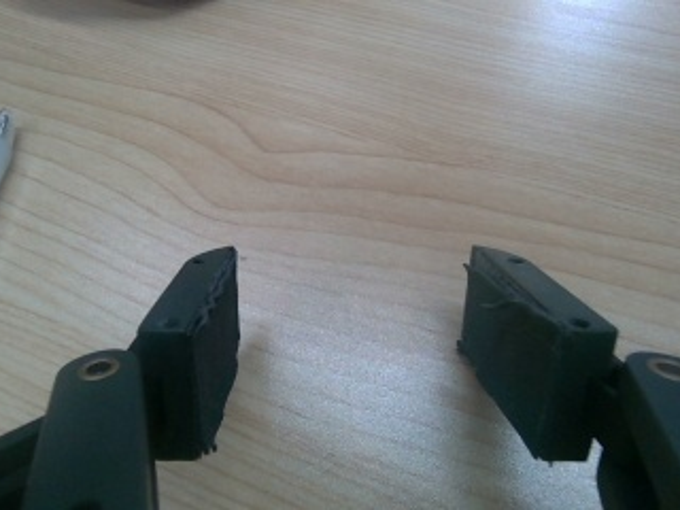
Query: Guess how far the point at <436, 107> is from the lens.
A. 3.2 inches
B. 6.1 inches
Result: B
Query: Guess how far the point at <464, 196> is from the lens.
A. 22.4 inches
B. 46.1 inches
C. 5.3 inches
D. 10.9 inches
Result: C
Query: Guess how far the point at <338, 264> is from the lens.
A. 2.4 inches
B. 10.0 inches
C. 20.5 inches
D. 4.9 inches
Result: D
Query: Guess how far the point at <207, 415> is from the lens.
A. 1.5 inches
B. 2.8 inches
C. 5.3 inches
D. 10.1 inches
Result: B
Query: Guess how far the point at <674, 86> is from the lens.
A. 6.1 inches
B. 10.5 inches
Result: A
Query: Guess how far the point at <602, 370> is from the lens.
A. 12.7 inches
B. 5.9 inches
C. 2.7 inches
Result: C
